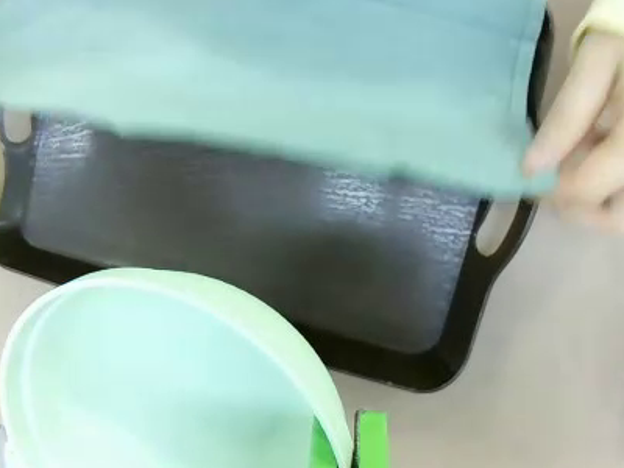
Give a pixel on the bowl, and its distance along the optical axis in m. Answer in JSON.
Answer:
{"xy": [148, 397], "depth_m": 0.165}

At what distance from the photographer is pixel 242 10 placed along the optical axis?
15.42 inches

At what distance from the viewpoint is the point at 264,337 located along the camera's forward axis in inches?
4.98

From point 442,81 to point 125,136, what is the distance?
23.6 centimetres

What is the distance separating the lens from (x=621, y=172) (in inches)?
8.99

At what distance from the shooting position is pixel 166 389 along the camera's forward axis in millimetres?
164

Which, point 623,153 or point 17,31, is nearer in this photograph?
point 623,153

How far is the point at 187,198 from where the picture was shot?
411 millimetres

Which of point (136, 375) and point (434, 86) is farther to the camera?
point (434, 86)

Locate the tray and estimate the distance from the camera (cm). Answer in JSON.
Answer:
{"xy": [273, 253], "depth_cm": 40.2}

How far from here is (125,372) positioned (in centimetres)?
16.2

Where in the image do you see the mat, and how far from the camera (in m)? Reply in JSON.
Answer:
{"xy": [289, 36], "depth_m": 0.387}

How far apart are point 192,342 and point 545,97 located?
315 mm

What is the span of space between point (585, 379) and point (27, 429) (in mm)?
364

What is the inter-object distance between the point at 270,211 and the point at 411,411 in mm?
177

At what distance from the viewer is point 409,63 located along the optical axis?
37.2cm

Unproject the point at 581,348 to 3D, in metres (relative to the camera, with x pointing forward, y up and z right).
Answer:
(0.370, -0.079, 0.193)

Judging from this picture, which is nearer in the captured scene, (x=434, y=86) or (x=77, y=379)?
(x=77, y=379)

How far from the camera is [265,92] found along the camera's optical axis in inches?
14.81

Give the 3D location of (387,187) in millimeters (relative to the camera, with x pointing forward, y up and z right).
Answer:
(385, 32, 51)
